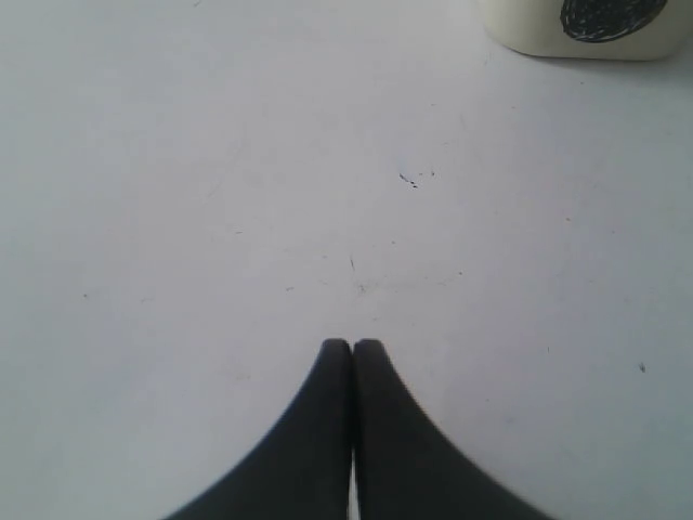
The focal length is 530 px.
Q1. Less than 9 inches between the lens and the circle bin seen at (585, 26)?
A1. nope

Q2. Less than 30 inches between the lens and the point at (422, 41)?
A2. yep

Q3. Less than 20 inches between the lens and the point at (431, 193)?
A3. yep

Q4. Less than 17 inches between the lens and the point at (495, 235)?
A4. yep

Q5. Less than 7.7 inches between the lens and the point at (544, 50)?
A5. nope

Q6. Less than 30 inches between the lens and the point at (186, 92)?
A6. yep

